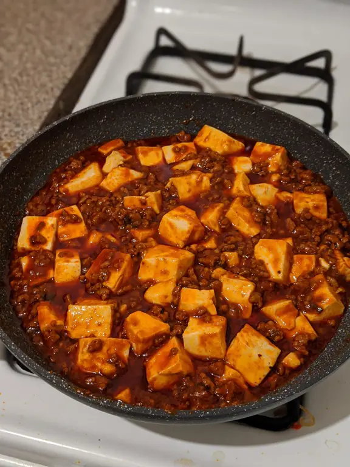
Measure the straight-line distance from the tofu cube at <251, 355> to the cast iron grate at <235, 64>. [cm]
33.6 cm
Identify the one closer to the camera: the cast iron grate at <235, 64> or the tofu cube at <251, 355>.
the tofu cube
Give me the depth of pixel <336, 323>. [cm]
55.0 cm
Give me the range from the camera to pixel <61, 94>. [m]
0.756 m
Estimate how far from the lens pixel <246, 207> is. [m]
0.605 m
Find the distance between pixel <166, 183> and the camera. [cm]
63.0 cm
